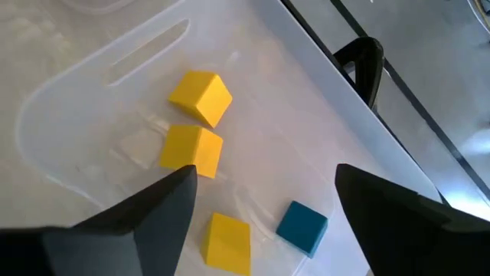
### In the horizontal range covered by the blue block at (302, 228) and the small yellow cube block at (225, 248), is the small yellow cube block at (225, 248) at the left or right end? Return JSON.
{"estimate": "left"}

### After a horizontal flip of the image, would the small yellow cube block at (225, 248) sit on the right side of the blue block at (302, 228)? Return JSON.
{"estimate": "yes"}

